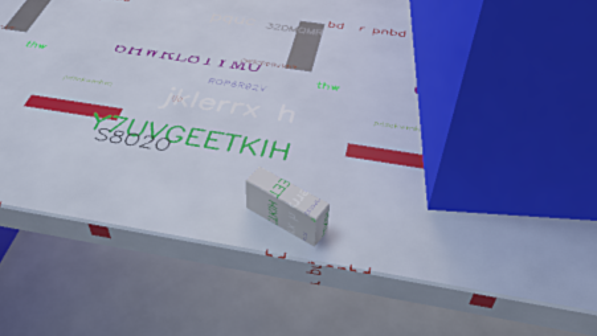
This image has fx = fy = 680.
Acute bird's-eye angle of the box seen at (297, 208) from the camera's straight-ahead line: 57°
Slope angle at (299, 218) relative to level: 89°
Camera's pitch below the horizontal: 48°
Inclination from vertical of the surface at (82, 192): 90°
